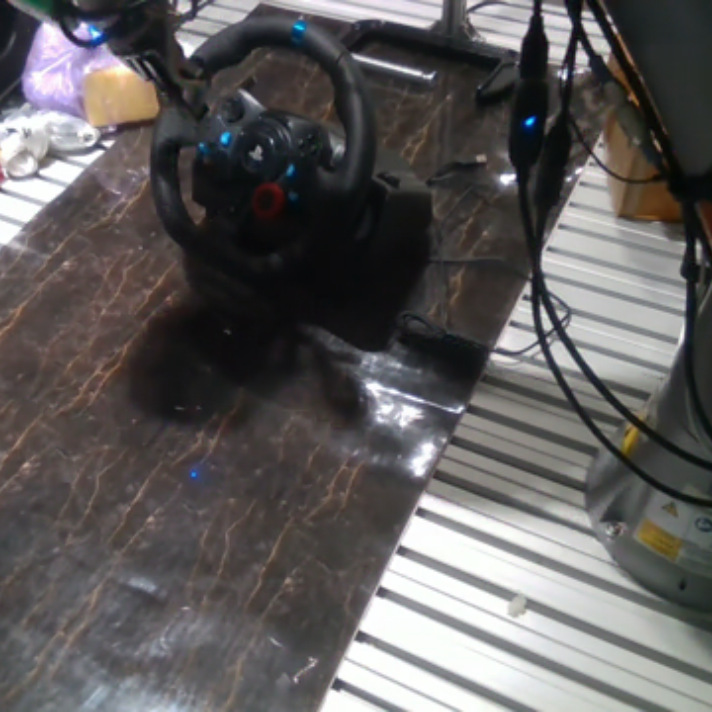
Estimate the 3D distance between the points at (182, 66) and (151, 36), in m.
0.041
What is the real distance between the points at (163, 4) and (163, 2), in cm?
0.2
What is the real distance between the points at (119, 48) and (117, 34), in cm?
1.7
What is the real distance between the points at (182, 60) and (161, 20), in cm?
4.2
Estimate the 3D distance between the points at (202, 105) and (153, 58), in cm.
8.8
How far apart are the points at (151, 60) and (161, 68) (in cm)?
1.3
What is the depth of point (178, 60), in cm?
82.5
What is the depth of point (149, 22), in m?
0.786
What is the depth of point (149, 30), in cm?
79.1
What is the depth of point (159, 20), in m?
0.794
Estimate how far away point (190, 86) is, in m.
0.827
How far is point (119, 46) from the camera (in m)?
0.796
